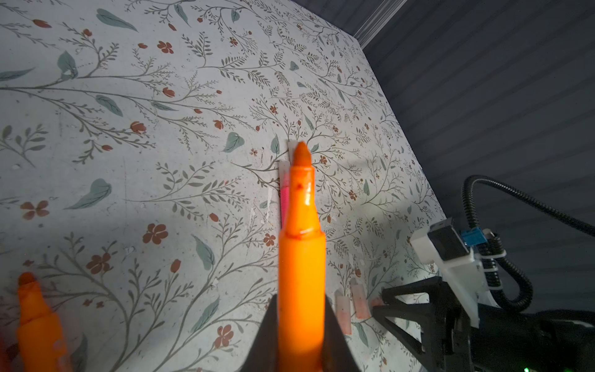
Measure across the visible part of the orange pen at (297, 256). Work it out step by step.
Physical size ~ 1.4 cm
Edges: (279, 256), (325, 257)
Size in pixels = sqrt((325 - 279)**2 + (257 - 256)**2) = 46 px
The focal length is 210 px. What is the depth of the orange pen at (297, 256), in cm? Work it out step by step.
Depth = focal length * physical size / size in pixels = 210 * 1.4 / 46 = 6.4 cm
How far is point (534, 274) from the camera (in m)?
0.50
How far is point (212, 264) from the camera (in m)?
0.18
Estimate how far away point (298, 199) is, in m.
0.06
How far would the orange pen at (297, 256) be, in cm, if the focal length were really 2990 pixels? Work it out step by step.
Depth = focal length * physical size / size in pixels = 2990 * 1.4 / 46 = 91.0 cm
